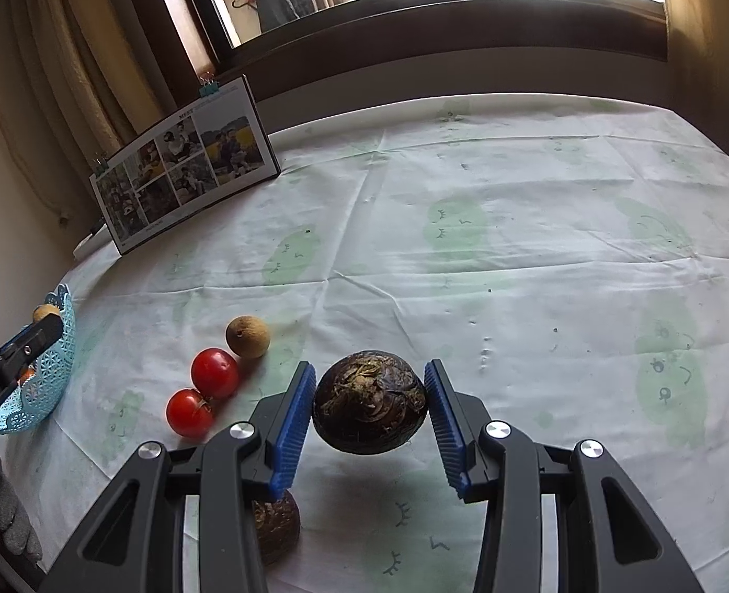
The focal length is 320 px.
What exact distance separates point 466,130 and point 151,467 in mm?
376

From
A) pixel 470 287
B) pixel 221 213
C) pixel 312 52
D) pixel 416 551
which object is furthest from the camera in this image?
pixel 312 52

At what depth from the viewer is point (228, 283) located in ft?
0.802

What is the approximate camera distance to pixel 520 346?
0.138m

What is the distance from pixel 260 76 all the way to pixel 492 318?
77.8cm

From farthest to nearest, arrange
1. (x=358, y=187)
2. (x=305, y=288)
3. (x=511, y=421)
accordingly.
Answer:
1. (x=358, y=187)
2. (x=305, y=288)
3. (x=511, y=421)

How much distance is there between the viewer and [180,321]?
0.230 meters

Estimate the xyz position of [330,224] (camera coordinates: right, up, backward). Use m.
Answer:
(-0.027, 0.058, -0.254)

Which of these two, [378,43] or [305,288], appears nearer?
[305,288]

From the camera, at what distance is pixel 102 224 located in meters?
0.503

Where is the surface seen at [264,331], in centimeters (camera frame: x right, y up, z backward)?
(-5.7, -2.0, -17.7)

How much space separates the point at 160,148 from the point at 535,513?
1.593 ft

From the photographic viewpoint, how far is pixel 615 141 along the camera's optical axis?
8.97 inches

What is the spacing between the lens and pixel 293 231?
0.866 feet

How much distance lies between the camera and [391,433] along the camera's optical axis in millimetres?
101

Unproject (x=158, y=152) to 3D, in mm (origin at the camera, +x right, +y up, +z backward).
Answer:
(-279, 192, -336)

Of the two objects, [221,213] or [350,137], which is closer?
[221,213]

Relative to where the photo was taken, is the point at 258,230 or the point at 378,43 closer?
the point at 258,230

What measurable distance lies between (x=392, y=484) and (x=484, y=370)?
2.54 inches

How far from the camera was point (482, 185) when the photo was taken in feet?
0.762

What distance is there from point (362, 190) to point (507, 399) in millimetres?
214

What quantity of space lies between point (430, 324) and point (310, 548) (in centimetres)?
12.3

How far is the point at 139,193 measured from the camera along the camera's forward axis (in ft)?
1.176
